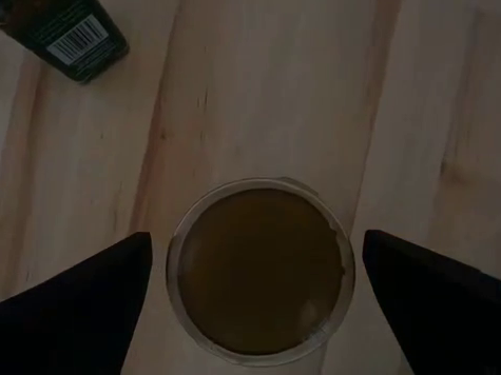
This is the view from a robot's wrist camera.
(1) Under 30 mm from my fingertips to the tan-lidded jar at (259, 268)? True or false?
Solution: true
